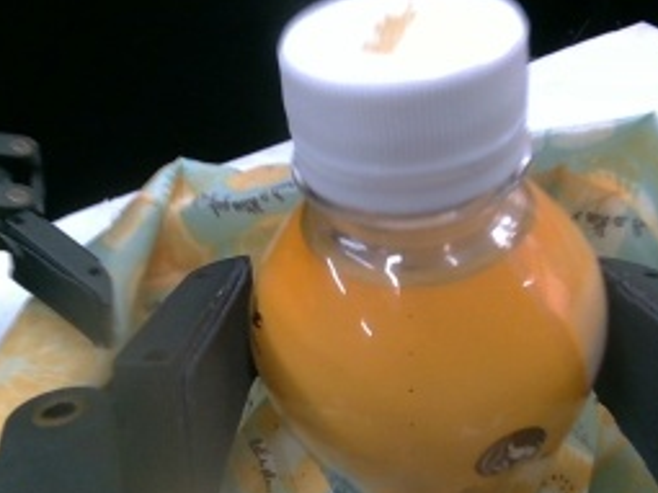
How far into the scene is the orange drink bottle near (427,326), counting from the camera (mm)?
62
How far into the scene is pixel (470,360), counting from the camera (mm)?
62
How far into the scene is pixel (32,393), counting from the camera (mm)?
148
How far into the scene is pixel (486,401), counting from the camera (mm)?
62
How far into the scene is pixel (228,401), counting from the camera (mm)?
79
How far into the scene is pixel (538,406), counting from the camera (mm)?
64
